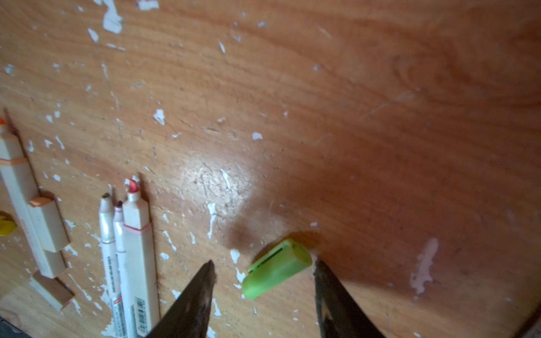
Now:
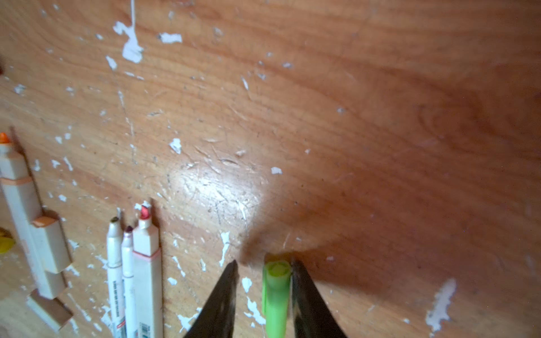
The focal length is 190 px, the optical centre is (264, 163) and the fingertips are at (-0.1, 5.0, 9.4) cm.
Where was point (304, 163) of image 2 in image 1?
[283, 127]
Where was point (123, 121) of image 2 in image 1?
[109, 95]
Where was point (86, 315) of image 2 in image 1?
[87, 295]
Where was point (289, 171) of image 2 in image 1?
[269, 136]
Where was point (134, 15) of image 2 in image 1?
out of view
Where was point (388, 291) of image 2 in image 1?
[371, 255]
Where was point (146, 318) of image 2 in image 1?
[140, 292]
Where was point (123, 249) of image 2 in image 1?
[114, 224]
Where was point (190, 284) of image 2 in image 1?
[181, 258]
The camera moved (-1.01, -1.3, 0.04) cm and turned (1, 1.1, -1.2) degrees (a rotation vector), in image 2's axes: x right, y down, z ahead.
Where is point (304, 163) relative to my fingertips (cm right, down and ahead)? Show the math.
Match in image 1: (283, 127)
Lens distortion: small
With the camera's turn undone = (283, 127) rotated by (-1, -1.1, 1.2) degrees = (280, 131)
Shift in y = 131 - 163 = -32 px
Pixels from centre = 131 - 163 = -32 px
Depth = (focal length * move down - pixels from centre * move ahead) / shift = (190 * (-1.3) - (-32) * 0.04) / (-32) = (-247 - (-1.28)) / (-32) = -245.72 / (-32) = 7.7 cm
Right of the camera = (x - centre x) * depth / focal length = (304 - 264) * 7.7 / 190 = 1.6 cm
Down from the camera = (y - centre y) * depth / focal length = (163 - 163) * 7.7 / 190 = 0.0 cm
Offset = (right, down, depth) - fingertips = (1.6, 0.0, 7.7) - (-0.1, 5.0, 9.4) = (1.7, -5.0, -1.7) cm
Between the fingers? no
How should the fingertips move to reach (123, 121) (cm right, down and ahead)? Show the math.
Match in image 1: (109, 95)
Lens distortion: small
With the camera's turn undone = (109, 95) rotated by (-1, -1.1, 1.2) degrees = (105, 94)
Shift in y = 94 - 121 = -27 px
Pixels from centre = 94 - 163 = -69 px
Depth = (focal length * move down - pixels from centre * move ahead) / shift = (190 * (-1.3) - (-69) * 0.04) / (-27) = (-247 - (-2.76)) / (-27) = -244.24 / (-27) = 9.0 cm
Right of the camera = (x - centre x) * depth / focal length = (123 - 264) * 9.0 / 190 = -6.7 cm
Down from the camera = (y - centre y) * depth / focal length = (121 - 163) * 9.0 / 190 = -2.0 cm
Offset = (right, down, depth) - fingertips = (-6.7, -2.0, 9.0) - (-0.1, 5.0, 9.4) = (-6.6, -7.0, -0.4) cm
Between the fingers? no
